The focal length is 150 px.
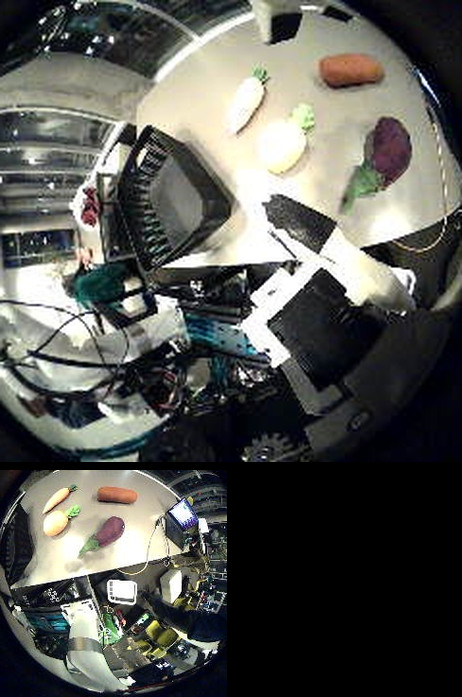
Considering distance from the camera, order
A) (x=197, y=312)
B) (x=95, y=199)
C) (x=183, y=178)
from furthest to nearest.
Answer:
(x=95, y=199)
(x=183, y=178)
(x=197, y=312)

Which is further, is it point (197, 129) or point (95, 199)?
point (95, 199)

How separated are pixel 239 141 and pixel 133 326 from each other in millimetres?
609

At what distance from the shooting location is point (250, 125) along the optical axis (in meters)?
0.324

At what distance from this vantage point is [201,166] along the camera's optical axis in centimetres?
38.9

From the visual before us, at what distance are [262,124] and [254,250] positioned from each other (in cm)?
31.8

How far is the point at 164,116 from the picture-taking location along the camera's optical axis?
469mm

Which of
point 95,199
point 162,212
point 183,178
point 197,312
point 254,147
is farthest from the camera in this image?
point 95,199

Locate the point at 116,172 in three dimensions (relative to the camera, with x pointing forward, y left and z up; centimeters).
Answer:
(142.2, 146.1, 77.9)

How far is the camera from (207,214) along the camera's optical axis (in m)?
0.259

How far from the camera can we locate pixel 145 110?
539 mm

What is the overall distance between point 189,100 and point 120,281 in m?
2.219

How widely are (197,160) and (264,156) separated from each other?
236 millimetres

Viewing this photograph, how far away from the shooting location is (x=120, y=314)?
0.585m

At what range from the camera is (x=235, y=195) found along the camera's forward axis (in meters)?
0.366

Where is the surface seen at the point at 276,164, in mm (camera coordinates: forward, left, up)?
(251, -86, 120)

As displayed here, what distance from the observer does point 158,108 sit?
48.4 centimetres

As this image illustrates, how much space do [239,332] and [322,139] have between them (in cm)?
47.6

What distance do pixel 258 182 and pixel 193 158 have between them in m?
0.204

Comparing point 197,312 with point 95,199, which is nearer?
point 197,312

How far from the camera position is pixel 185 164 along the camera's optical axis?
0.301 metres

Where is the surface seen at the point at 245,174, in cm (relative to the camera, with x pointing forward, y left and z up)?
(34.8, -3.9, 14.0)

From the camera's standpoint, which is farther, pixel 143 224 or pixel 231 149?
pixel 143 224
